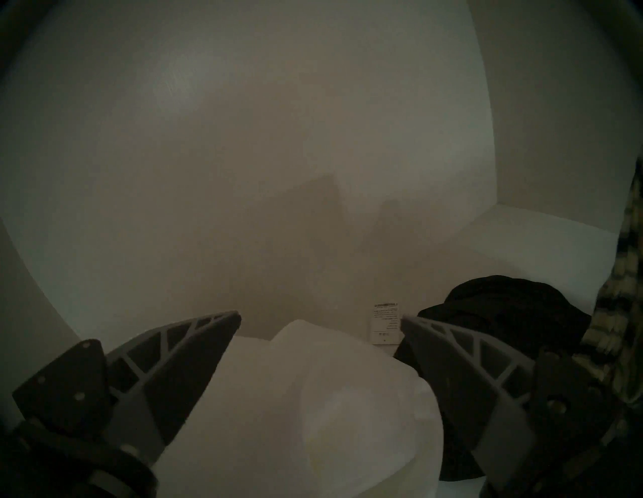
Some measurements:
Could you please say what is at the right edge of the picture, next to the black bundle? A dark and tan striped item
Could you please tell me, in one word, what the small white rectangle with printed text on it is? Label
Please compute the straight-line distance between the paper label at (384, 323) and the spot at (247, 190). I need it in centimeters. ~33.0 centimeters
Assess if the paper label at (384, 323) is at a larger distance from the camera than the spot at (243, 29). yes
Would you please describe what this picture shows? Two dark gripper fingers reach over a crumpled white item in a dim, pale-walled space, with a black item, a small printed label and something striped on the right.
